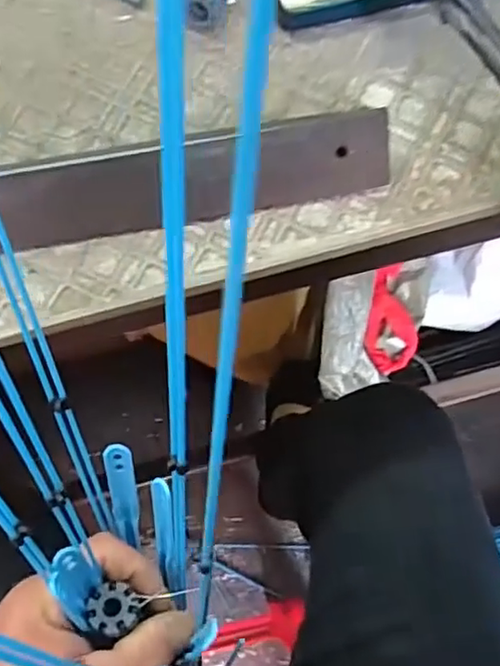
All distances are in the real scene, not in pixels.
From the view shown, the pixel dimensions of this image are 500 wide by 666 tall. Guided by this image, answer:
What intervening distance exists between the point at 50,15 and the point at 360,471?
37.1 centimetres

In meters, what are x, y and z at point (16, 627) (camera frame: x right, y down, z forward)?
(-0.090, 0.114, 0.217)

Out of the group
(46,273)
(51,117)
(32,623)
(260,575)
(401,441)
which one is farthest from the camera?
(260,575)

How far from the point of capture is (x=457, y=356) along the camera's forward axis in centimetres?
107.6

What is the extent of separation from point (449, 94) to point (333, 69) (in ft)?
0.205

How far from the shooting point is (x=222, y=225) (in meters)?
0.314

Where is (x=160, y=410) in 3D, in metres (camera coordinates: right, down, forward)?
(-0.158, 0.138, 1.064)

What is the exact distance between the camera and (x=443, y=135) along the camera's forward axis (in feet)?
1.159

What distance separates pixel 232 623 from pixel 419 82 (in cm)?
84.6

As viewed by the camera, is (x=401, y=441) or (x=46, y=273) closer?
(x=46, y=273)

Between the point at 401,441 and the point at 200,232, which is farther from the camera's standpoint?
the point at 401,441

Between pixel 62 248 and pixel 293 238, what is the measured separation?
0.113 metres

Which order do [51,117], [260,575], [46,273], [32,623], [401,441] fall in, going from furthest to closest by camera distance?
[260,575] > [401,441] > [51,117] > [46,273] > [32,623]

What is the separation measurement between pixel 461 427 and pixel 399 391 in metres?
0.663

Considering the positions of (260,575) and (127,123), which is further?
(260,575)

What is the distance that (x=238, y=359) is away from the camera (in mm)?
1028

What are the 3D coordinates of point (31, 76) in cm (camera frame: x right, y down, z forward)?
(-11.8, -13.5, 34.1)

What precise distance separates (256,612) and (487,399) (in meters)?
0.548

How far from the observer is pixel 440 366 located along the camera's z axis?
3.539 feet

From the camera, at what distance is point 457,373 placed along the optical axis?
1.075 metres

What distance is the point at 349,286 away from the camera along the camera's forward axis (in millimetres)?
867

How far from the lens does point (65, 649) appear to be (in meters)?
0.219

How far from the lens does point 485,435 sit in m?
1.128
